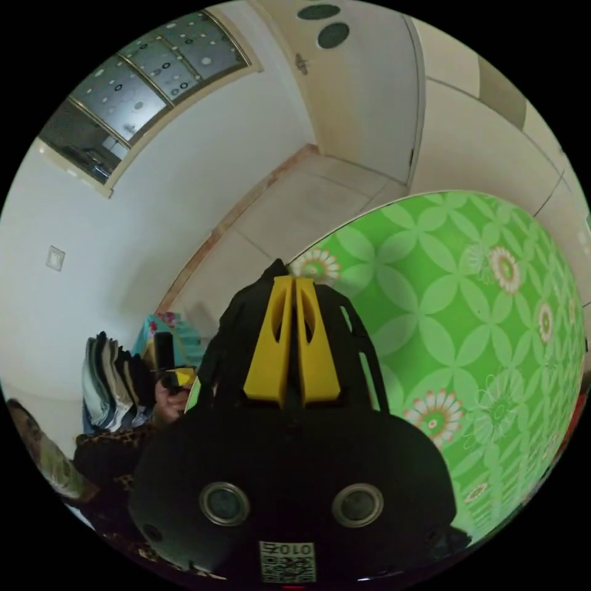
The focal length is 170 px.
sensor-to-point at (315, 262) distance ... 23.7cm.
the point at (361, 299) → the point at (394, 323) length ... 5.3cm.
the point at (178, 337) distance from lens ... 86.6cm.
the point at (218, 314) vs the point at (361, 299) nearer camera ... The point at (361, 299).
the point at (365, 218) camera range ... 22.9cm.
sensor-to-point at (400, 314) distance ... 19.5cm.
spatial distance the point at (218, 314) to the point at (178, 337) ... 46.1cm.
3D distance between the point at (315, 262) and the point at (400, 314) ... 13.4cm.
